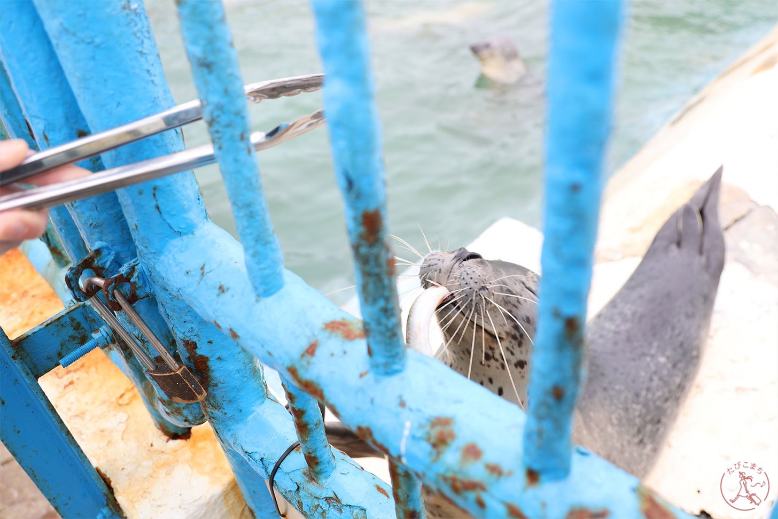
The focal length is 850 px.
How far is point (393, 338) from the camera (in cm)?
40.5
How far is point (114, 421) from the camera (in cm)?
76.2
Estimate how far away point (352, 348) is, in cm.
42.6
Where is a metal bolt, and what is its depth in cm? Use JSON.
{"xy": [88, 346], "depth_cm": 64.5}
